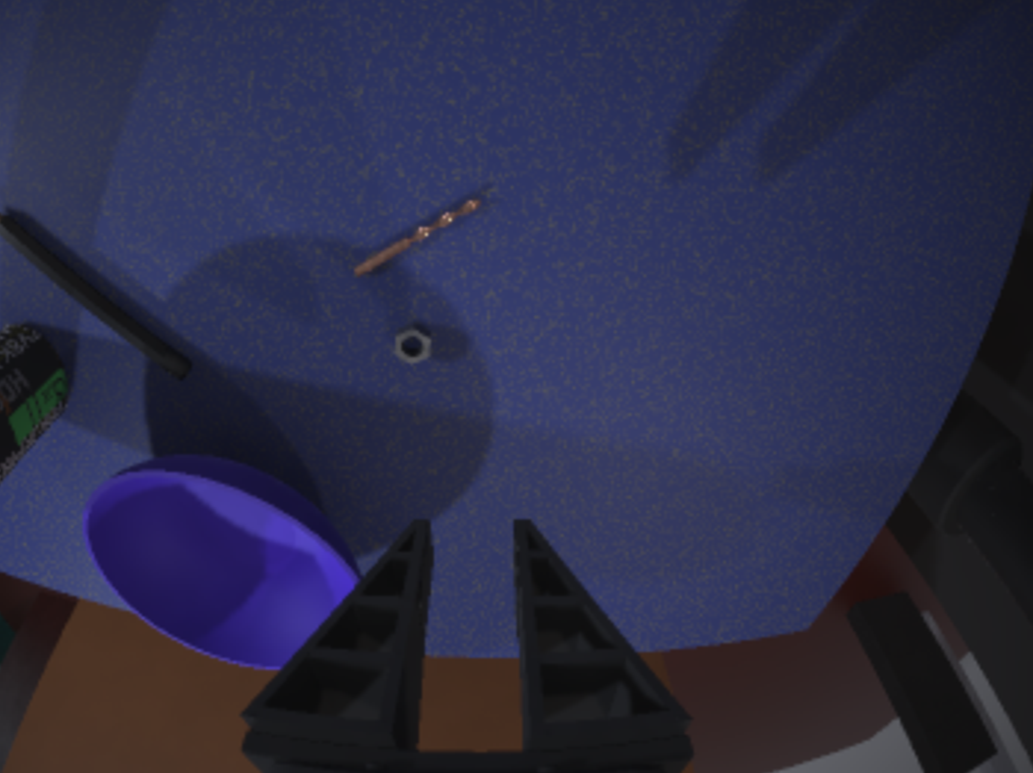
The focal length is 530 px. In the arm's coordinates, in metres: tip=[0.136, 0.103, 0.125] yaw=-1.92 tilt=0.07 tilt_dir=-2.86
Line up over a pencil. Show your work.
Pencil: at (90, 296)
Where the gripper would land: (469, 418)
Offset right in the image: about -0.154 m
Offset up in the image: about 0.070 m
Image right, in the arm's axes = (cos(yaw), sin(yaw)) = (cos(-1.92), sin(-1.92)) = (-0.342, -0.940)
Image up, in the arm's axes = (-sin(yaw), cos(yaw)) = (0.940, -0.342)
Move = offset right * image right + offset up * image up = -0.154 * (-0.342, -0.940) + 0.070 * (0.940, -0.342) = (0.118, 0.121) m
Goal = tip + move = (0.136, 0.103) + (0.118, 0.121) = (0.254, 0.224) m
Length of the move = sqrt(0.118^2 + 0.121^2) = 0.169 m
Lined up before moving (within 0.02 m)? 0.169 >= 0.02, so no
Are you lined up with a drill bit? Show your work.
Drill bit: at (408, 240)
Where the gripper would land: (469, 418)
Offset right in the image: about -0.019 m
Offset up in the image: about 0.077 m
Image right, in the arm's axes = (cos(yaw), sin(yaw)) = (cos(-1.92), sin(-1.92)) = (-0.342, -0.940)
Image up, in the arm's axes = (-sin(yaw), cos(yaw)) = (0.940, -0.342)
Move = offset right * image right + offset up * image up = -0.019 * (-0.342, -0.940) + 0.077 * (0.940, -0.342) = (0.079, -0.008) m
Goal = tip + move = (0.136, 0.103) + (0.079, -0.008) = (0.215, 0.095) m
Length of the move = sqrt(0.079^2 + (-0.008)^2) = 0.079 m
Lined up (within 0.02 m)? 0.079 >= 0.02, so no
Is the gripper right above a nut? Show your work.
Nut: at (411, 352)
Where the gripper would land: (469, 418)
Offset right in the image: about -0.021 m
Offset up in the image: about 0.034 m
Image right, in the arm's axes = (cos(yaw), sin(yaw)) = (cos(-1.92), sin(-1.92)) = (-0.342, -0.940)
Image up, in the arm's axes = (-sin(yaw), cos(yaw)) = (0.940, -0.342)
Move = offset right * image right + offset up * image up = -0.021 * (-0.342, -0.940) + 0.034 * (0.940, -0.342) = (0.039, 0.008) m
Goal = tip + move = (0.136, 0.103) + (0.039, 0.008) = (0.175, 0.111) m
Length of the move = sqrt(0.039^2 + 0.008^2) = 0.040 m
Lined up (within 0.02 m)? 0.040 >= 0.02, so no
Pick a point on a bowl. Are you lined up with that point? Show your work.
Bowl: at (219, 556)
Where the gripper would land: (469, 418)
Offset right in the image: about -0.142 m
Offset up in the image: about -0.084 m
Image right, in the arm's axes = (cos(yaw), sin(yaw)) = (cos(-1.92), sin(-1.92)) = (-0.342, -0.940)
Image up, in the arm's axes = (-sin(yaw), cos(yaw)) = (0.940, -0.342)
Move = offset right * image right + offset up * image up = -0.142 * (-0.342, -0.940) + (-0.084) * (0.940, -0.342) = (-0.030, 0.162) m
Goal = tip + move = (0.136, 0.103) + (-0.030, 0.162) = (0.106, 0.265) m
Length of the move = sqrt((-0.030)^2 + 0.162^2) = 0.165 m
Lined up (within 0.02 m)? 0.165 >= 0.02, so no
